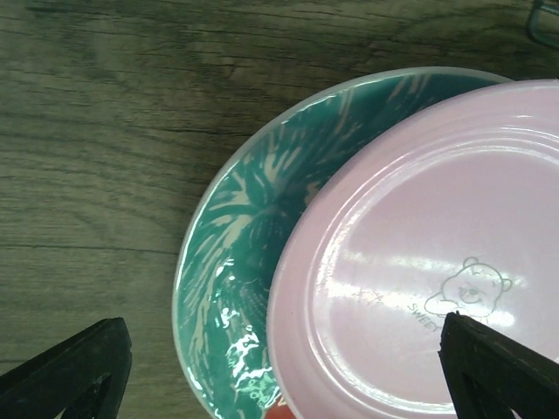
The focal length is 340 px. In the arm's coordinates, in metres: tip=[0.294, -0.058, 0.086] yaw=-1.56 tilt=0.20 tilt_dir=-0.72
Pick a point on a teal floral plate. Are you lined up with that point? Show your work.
Teal floral plate: at (251, 207)
Spot straight below the gripper: (270, 270)
Error right in the image ~ -0.006 m
Error up in the image ~ 0.021 m
Image right, in the arm's axes = (cos(yaw), sin(yaw)) = (cos(-1.56), sin(-1.56)) = (0.011, -1.000)
Image up, in the arm's axes = (-sin(yaw), cos(yaw)) = (1.000, 0.011)
Move = error right * image right + error up * image up = -0.006 * (0.011, -1.000) + 0.021 * (1.000, 0.011) = (0.021, 0.006) m
Goal = tip + move = (0.294, -0.058) + (0.021, 0.006) = (0.315, -0.052) m
Length of the move = sqrt(0.021**2 + 0.006**2) = 0.022 m
Lined up (within 0.02 m)? 0.022 >= 0.02, so no
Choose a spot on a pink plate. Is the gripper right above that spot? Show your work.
Pink plate: at (435, 223)
Spot straight below the gripper: (270, 270)
Error right in the image ~ 0.076 m
Error up in the image ~ 0.011 m
Image right, in the arm's axes = (cos(yaw), sin(yaw)) = (cos(-1.56), sin(-1.56)) = (0.011, -1.000)
Image up, in the arm's axes = (-sin(yaw), cos(yaw)) = (1.000, 0.011)
Move = error right * image right + error up * image up = 0.076 * (0.011, -1.000) + 0.011 * (1.000, 0.011) = (0.012, -0.076) m
Goal = tip + move = (0.294, -0.058) + (0.012, -0.076) = (0.306, -0.134) m
Length of the move = sqrt(0.012**2 + (-0.076)**2) = 0.077 m
Lined up (within 0.02 m)? 0.077 >= 0.02, so no
